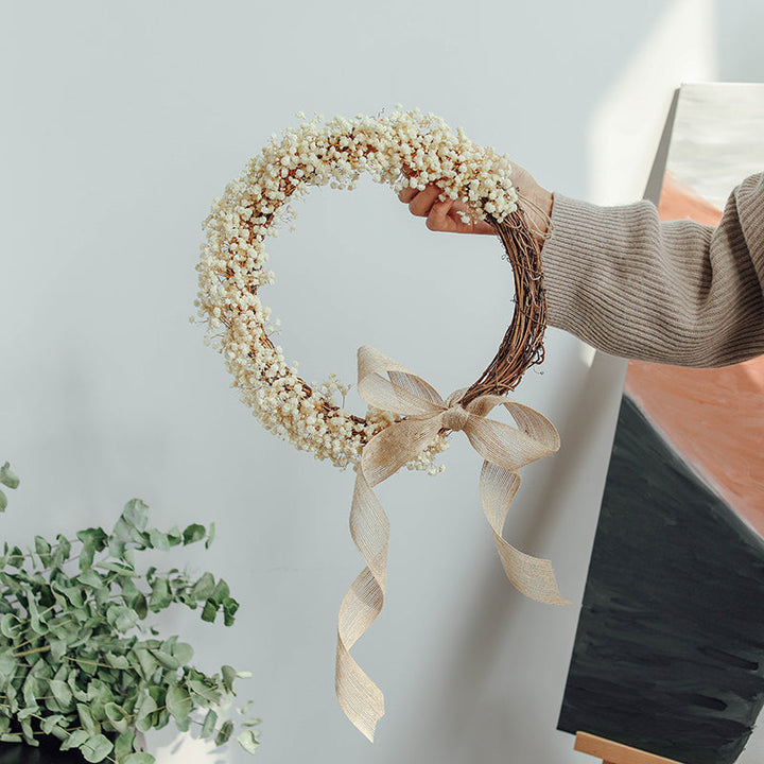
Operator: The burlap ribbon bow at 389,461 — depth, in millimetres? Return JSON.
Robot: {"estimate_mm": 1009}
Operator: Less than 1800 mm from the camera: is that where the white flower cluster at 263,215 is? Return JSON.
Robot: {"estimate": true}
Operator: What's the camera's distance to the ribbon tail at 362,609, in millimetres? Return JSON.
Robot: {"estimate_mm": 1012}
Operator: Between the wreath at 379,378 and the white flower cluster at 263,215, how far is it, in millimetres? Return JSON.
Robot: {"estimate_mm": 180}
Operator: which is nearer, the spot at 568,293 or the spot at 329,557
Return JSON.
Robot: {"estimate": "spot at 568,293"}
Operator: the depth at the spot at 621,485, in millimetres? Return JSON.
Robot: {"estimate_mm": 1451}
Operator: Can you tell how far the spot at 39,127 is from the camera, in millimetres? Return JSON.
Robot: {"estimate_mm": 1157}
